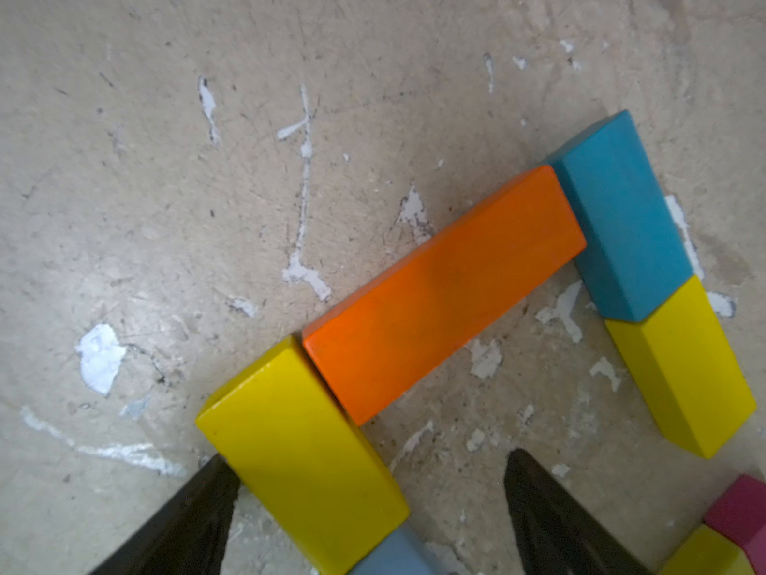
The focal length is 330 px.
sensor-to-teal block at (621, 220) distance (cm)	11
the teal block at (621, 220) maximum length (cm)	6
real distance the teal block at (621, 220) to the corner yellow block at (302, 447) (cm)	12
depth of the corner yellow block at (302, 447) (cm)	9
